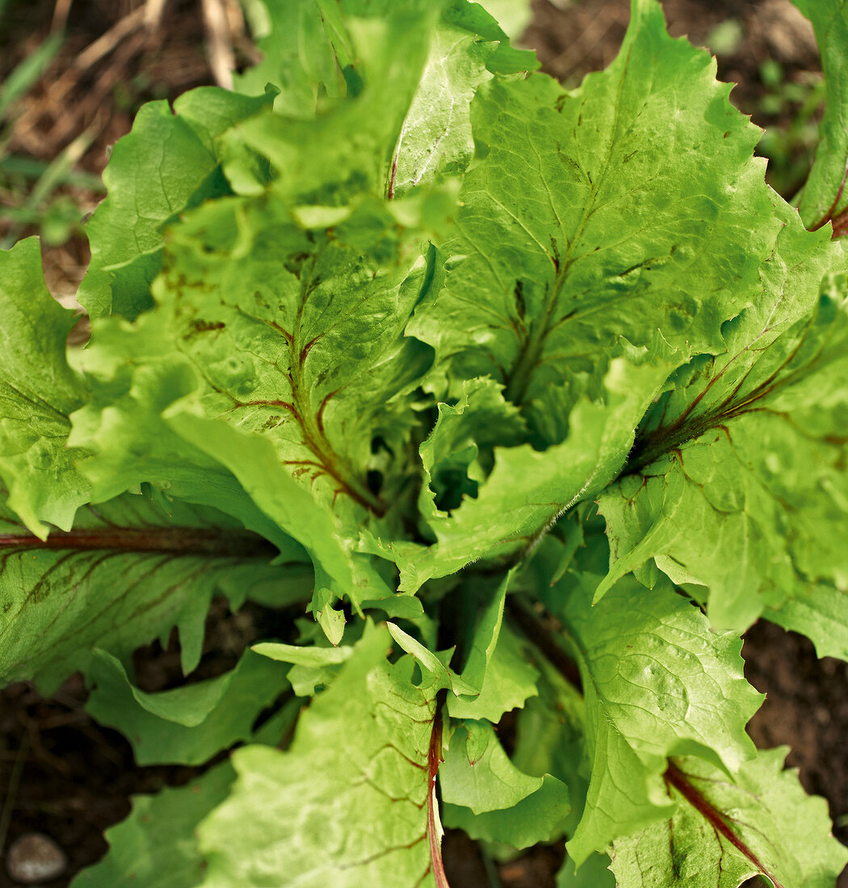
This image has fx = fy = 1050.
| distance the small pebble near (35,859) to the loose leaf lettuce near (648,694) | 24.7 cm |
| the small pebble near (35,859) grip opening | 2.3 cm |
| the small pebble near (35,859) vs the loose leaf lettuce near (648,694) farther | The small pebble |
